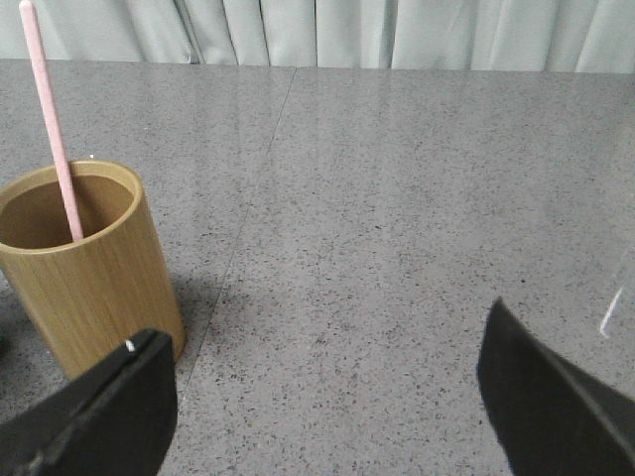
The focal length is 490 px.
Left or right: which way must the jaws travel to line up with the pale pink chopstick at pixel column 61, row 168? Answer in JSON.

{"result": "left"}

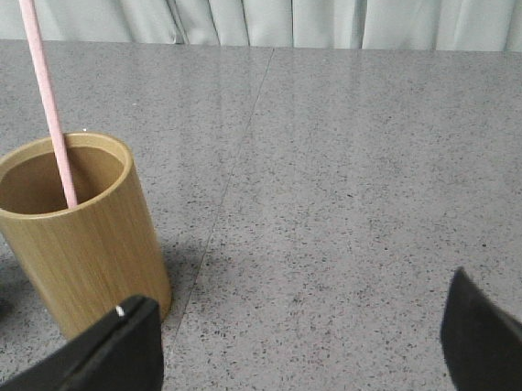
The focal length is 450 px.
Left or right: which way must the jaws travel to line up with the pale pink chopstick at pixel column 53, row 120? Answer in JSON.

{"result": "left"}

